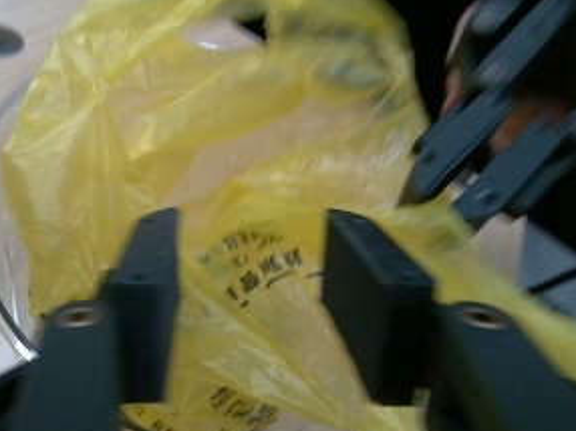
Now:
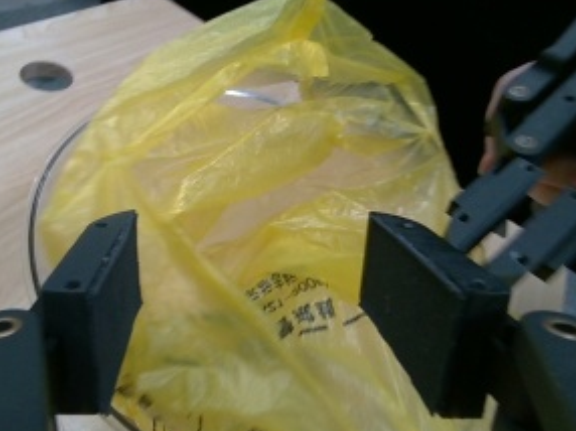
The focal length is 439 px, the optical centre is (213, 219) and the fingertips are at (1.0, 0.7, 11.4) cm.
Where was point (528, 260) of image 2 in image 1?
[498, 198]
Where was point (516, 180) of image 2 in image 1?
[483, 117]
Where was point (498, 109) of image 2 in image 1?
[461, 46]
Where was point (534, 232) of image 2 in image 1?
[501, 170]
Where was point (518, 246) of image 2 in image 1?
[487, 185]
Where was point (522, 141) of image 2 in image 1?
[491, 71]
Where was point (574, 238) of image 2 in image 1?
[540, 176]
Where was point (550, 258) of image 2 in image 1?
[518, 195]
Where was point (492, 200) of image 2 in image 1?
[460, 138]
